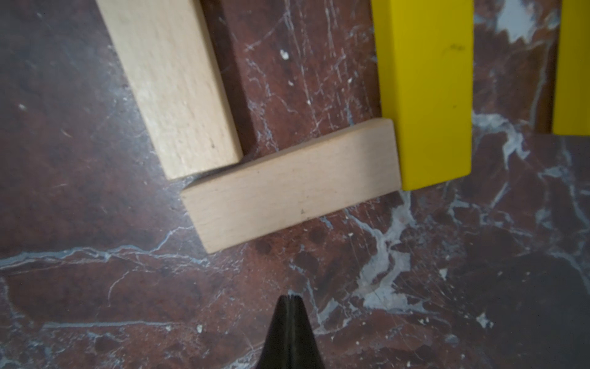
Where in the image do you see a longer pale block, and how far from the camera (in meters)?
(172,86), 0.074 meters

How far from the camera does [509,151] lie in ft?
0.341

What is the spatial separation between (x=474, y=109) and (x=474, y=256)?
7.8 centimetres

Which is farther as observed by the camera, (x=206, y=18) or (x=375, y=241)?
(x=375, y=241)

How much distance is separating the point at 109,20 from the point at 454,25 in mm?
118

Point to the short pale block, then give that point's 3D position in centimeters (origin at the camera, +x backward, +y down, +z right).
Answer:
[294, 186], at (-8.6, 0.0, 0.2)

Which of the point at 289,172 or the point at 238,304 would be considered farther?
the point at 238,304

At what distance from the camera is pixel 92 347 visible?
11.8cm

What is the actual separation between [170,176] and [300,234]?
0.065 metres

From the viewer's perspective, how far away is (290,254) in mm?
111

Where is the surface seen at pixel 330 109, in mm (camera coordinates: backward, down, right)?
(-92, -32, 19)

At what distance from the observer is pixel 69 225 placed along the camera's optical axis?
0.323ft

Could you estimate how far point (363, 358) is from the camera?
136mm

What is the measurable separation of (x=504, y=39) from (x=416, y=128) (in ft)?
0.191

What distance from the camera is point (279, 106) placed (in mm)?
91

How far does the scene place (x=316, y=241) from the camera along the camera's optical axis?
0.110 m

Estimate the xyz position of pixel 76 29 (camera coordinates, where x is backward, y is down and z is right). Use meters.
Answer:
(-0.078, -0.055, -0.080)

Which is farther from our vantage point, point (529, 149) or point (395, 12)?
point (529, 149)

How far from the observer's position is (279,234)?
0.107 m

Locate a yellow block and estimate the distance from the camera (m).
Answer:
[425,92], 0.079 m
